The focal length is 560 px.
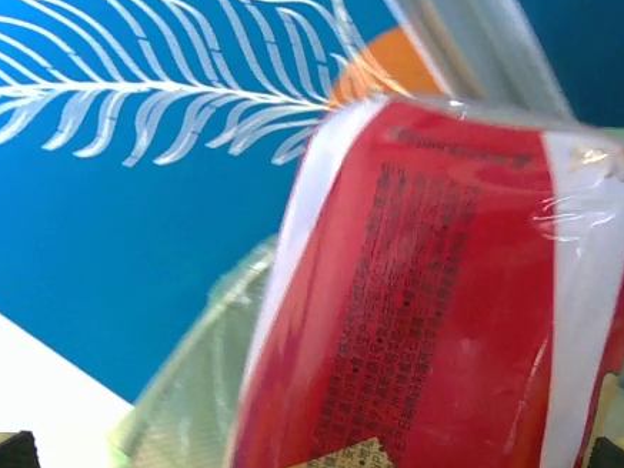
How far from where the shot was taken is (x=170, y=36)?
264mm

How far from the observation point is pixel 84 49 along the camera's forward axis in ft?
0.832

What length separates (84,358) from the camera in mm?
297

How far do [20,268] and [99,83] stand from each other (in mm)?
98

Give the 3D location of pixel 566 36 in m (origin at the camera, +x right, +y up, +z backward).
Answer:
(0.114, 0.089, -0.257)

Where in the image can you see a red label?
[450,363]

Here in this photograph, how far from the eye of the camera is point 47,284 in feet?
0.915

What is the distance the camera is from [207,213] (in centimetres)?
29.6

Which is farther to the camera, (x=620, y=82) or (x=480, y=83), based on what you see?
(x=480, y=83)

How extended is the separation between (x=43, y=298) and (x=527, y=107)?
0.889 ft

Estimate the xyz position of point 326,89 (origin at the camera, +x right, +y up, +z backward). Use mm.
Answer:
(7, 75, -297)

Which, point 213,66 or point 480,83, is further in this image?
point 480,83

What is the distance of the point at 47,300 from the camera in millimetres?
281

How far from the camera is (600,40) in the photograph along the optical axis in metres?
0.241

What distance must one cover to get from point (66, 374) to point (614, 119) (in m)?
0.307

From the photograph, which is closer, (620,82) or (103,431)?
(620,82)

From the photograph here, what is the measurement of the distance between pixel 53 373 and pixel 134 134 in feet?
0.443

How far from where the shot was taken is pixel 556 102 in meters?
0.296
